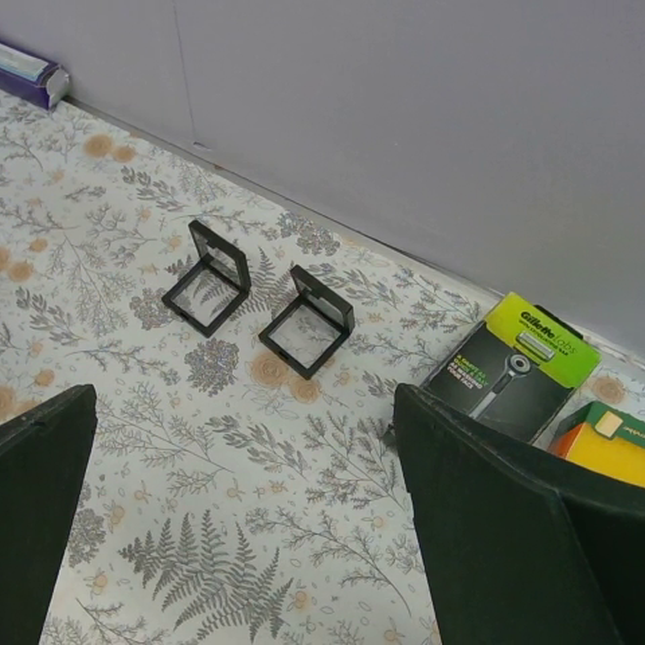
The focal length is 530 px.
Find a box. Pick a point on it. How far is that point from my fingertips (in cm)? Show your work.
Where the fingertips would meet: at (242, 396), depth ≈ 14.9 cm
Box: at (523, 362), depth ≈ 44.4 cm
Ahead = object depth - fingertip depth = 44.4 - 14.9 = 29.5 cm
Right of the fingertips ≈ 23.5 cm
Down from the fingertips ≈ 0.9 cm
Distance = sqrt(ahead^2 + right^2 + down^2) = sqrt(29.5^2 + 23.5^2 + 0.9^2) = 37.7 cm
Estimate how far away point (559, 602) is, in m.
0.069
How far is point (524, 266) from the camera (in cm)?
48.3
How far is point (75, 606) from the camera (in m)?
0.459
